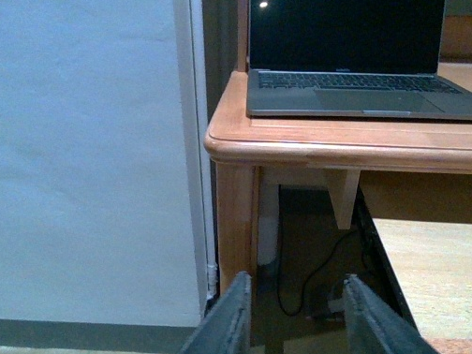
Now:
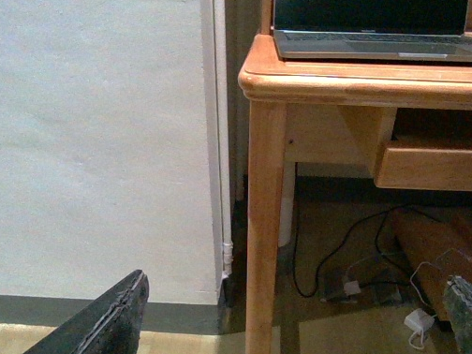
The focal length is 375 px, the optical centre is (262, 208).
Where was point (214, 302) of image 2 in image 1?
[198, 324]
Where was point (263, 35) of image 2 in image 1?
[239, 72]
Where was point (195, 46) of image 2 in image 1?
[172, 82]
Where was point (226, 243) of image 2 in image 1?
[210, 265]
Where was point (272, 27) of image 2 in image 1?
[248, 62]
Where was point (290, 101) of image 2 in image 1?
[254, 165]
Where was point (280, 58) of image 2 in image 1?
[247, 115]
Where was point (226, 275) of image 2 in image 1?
[210, 296]
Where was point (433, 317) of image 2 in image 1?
hidden
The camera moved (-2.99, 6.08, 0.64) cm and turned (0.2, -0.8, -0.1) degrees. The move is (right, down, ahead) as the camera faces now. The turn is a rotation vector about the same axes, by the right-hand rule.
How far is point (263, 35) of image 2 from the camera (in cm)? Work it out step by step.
In image 1: (239, 72)
Lens distortion: small
With the camera's turn undone = (239, 72) rotated by (-0.2, 0.8, 0.1) degrees = (245, 74)
Parallax in y = 74 - 35 = 39 px
Pixels from centre = 74 - 208 = -134 px
Depth = (focal length × move down - pixels from centre × move ahead) / parallax = (375 × 6.08 - (-134) × 0.64) / 39 = (2280 - (-85.76)) / 39 = 2365.76 / 39 = 60.7 cm
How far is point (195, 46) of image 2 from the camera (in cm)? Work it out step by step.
In image 1: (172, 82)
Lens distortion: small
With the camera's turn undone = (172, 82) rotated by (-0.2, 0.8, 0.1) degrees = (178, 84)
Parallax in y = 84 - 46 = 38 px
Pixels from centre = 84 - 208 = -124 px
Depth = (focal length × move down - pixels from centre × move ahead) / parallax = (375 × 6.08 - (-124) × 0.64) / 38 = (2280 - (-79.36)) / 38 = 2359.36 / 38 = 62.1 cm
